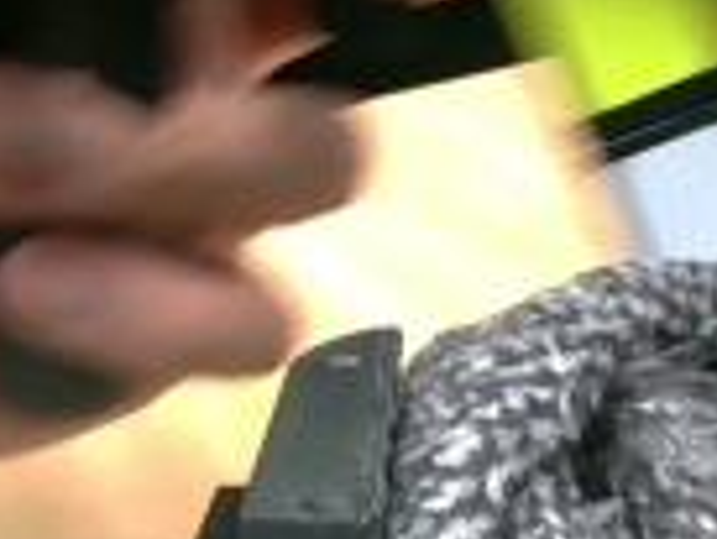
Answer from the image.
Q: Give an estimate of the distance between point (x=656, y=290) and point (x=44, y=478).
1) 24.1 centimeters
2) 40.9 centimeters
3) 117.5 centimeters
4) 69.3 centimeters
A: 1)
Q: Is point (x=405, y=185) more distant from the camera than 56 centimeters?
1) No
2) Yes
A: 1)
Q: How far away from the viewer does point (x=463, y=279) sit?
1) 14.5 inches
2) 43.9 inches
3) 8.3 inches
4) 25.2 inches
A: 1)
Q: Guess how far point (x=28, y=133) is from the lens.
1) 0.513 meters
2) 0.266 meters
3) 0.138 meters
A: 3)
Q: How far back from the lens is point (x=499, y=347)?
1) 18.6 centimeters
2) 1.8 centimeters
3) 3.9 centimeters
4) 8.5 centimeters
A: 4)
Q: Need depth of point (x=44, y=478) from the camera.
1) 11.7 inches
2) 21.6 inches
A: 1)
